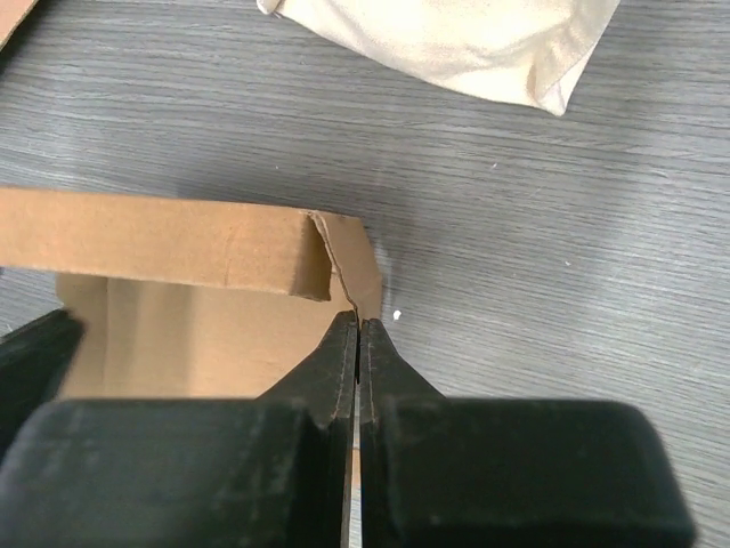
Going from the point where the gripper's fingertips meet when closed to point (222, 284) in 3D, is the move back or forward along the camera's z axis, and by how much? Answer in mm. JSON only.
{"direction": "back", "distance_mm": 23}

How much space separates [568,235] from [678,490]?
6.89 inches

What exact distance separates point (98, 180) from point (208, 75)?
96mm

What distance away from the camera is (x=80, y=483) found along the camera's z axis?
1.21 inches

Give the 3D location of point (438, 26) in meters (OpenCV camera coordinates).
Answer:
(0.024, -0.082, 0.148)

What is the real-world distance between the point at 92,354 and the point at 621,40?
0.884 ft

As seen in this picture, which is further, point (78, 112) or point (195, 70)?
point (78, 112)

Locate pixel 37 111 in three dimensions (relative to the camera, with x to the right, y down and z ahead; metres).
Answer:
(-0.198, -0.097, 0.265)

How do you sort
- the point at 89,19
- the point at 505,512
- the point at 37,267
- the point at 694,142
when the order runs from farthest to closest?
the point at 89,19 > the point at 694,142 > the point at 37,267 > the point at 505,512

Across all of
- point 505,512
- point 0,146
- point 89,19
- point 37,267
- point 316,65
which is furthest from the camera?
point 0,146

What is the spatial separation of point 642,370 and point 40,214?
9.25 inches

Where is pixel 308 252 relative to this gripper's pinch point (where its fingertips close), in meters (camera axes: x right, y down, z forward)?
(-0.014, -0.024, -0.021)

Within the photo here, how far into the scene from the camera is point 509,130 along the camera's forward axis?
0.190 m

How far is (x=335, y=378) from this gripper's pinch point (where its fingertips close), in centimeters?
5.8

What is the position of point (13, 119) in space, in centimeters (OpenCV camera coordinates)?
(-21.7, -9.5, 27.2)

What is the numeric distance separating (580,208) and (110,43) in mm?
255

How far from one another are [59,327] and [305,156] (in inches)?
4.98

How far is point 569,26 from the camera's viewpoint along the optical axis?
0.130 meters

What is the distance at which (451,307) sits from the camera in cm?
21.3

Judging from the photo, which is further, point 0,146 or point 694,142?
point 0,146

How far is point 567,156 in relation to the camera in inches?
7.30

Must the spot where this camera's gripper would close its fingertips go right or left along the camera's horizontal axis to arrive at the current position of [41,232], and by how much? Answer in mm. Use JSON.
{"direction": "left", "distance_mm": 96}

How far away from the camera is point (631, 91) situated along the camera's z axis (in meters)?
0.174

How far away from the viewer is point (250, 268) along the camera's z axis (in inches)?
4.93

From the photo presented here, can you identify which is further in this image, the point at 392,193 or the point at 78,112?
the point at 78,112

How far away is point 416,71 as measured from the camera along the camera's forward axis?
172 mm

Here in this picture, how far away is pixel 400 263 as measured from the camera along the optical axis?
216mm
